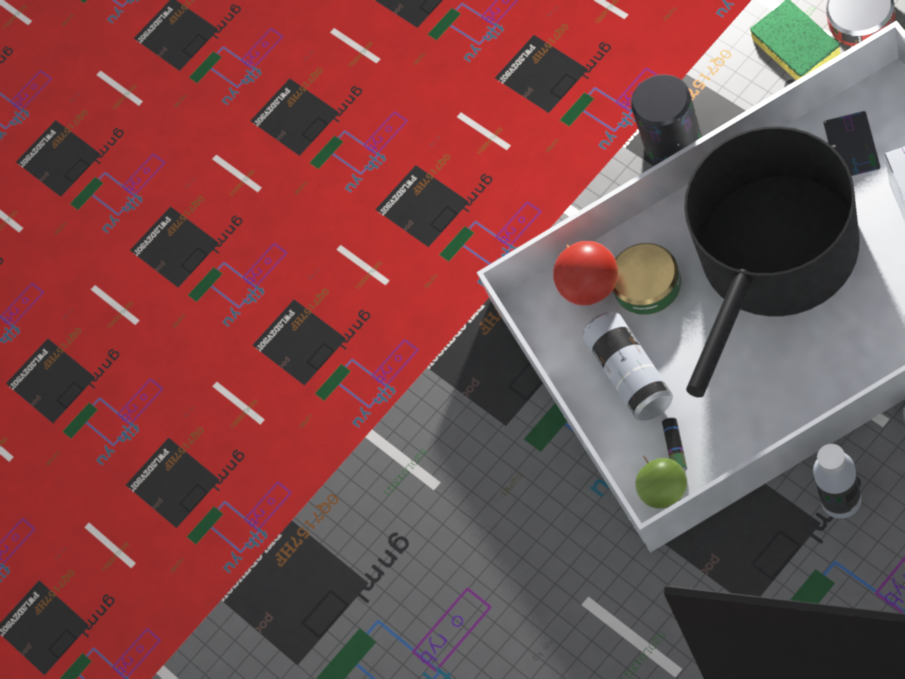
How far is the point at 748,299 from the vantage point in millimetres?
2678

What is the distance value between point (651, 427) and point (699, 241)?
0.793 feet

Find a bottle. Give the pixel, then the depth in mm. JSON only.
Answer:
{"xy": [836, 482], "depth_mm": 2493}

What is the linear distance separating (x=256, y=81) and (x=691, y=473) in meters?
1.768

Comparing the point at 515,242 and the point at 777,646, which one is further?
the point at 515,242

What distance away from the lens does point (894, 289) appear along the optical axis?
2.682 m

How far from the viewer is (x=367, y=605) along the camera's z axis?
267.3 centimetres

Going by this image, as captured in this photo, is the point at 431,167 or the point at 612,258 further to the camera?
the point at 431,167

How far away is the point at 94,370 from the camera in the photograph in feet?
13.038

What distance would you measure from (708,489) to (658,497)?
6.4cm

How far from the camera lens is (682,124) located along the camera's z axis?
9.021ft

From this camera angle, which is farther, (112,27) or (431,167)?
(112,27)

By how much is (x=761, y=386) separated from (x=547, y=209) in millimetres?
1274

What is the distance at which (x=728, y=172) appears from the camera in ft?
9.005

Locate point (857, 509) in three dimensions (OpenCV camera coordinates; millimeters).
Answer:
(465, 195, 2578)

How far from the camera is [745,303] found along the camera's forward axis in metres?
2.693

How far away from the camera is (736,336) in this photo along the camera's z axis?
8.875 ft

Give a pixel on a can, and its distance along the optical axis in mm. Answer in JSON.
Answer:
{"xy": [627, 366], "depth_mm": 2663}

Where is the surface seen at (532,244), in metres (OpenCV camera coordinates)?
(0.097, -0.116, 2.744)
